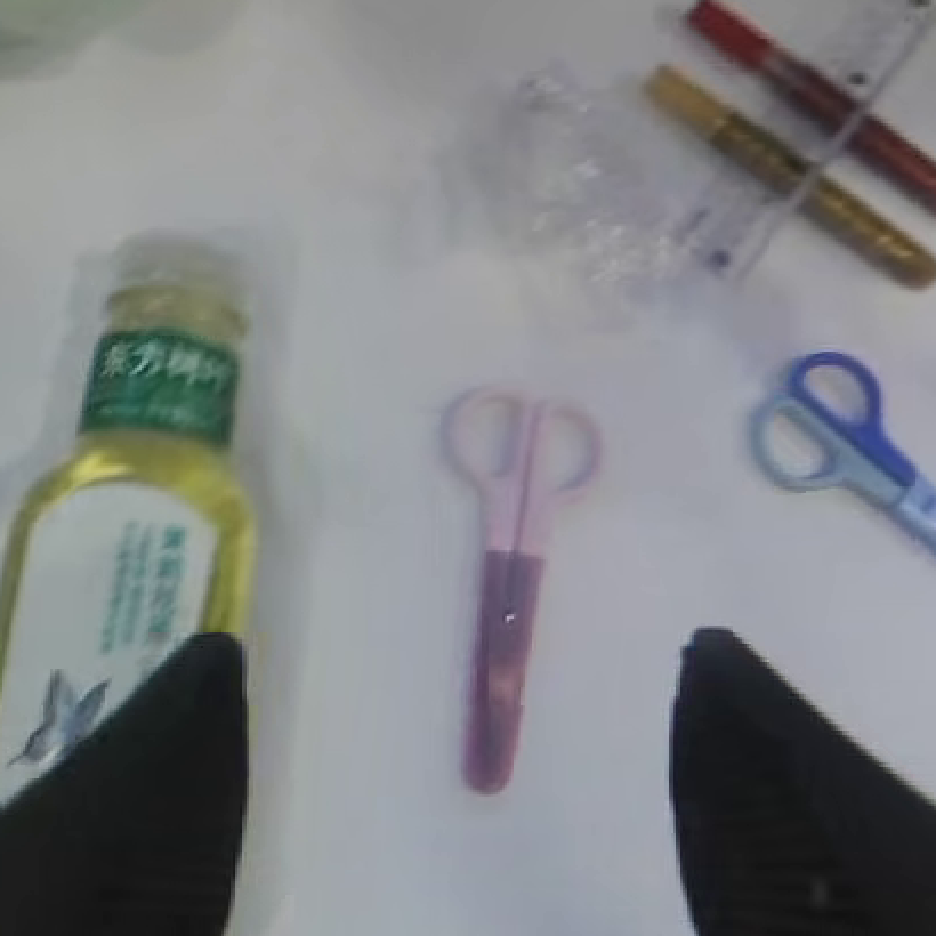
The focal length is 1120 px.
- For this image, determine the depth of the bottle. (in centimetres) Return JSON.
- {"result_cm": 26.9}
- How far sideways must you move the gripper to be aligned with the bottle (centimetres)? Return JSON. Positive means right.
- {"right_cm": -7.7}
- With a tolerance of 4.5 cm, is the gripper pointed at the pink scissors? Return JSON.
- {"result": false}
